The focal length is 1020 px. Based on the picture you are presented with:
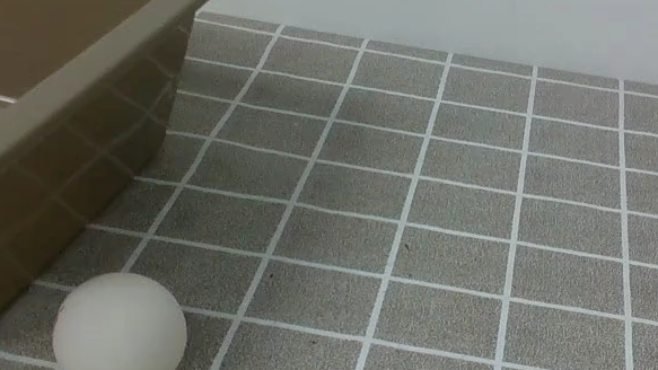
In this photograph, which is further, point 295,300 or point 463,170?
point 463,170

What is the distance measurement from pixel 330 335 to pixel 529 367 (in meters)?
0.074

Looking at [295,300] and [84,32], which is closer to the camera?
[295,300]

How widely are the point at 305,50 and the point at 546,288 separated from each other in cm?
23.4

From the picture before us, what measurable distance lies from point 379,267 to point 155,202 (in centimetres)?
10.2

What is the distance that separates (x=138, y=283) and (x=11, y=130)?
0.211 feet

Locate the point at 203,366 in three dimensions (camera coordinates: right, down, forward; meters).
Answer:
(-0.044, 0.063, 0.359)

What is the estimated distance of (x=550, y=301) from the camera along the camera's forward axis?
0.398m

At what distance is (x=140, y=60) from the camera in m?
0.360

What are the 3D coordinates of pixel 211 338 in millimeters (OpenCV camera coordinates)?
(-42, 56, 371)

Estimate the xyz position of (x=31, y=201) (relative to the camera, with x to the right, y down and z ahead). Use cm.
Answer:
(-9.9, 0.6, 35.7)

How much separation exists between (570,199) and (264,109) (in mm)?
160

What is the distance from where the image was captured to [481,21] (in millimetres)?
585

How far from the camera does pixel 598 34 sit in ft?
1.884

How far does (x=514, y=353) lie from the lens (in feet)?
1.219

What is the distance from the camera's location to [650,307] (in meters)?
0.398

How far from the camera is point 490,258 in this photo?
422mm

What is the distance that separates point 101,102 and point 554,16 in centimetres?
29.4

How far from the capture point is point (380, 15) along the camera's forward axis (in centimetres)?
59.7

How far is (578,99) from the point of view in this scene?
55.2cm

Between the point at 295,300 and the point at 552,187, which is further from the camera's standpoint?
the point at 552,187
